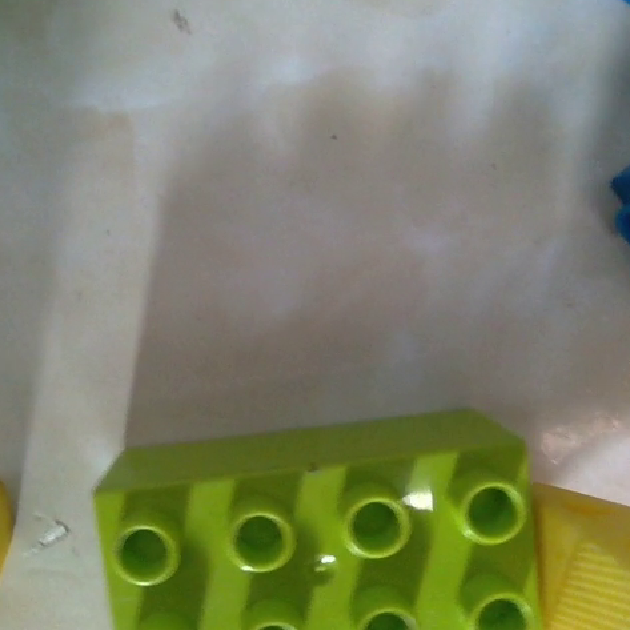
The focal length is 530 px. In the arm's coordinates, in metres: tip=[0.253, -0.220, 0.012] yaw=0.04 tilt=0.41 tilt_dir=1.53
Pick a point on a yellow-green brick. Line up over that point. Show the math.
Yellow-green brick: pixel (316, 517)
Spot straight below the gripper: (251, 505)
Offset right in the picture: about 0.008 m
Offset up in the picture: about 0.006 m (as if seen from straight overhead; perspective puts the point's pixel below the landing spot)
Picture right, in the arm's axes = (cos(yaw), sin(yaw)) = (cos(0.04), sin(0.04)) = (0.999, 0.040)
Picture up, in the arm's axes = (-sin(yaw), cos(yaw)) = (-0.040, 0.999)
Move = offset right * picture right + offset up * picture up = 0.008 * (0.999, 0.040) + 0.006 * (-0.040, 0.999) = (0.008, 0.006) m
Target = tip + move = (0.253, -0.220) + (0.008, 0.006) = (0.261, -0.214) m
Distance to move = sqrt(0.008^2 + 0.006^2) = 0.010 m
Already lined up (within 0.02 m)? 0.010 < 0.02, so yes
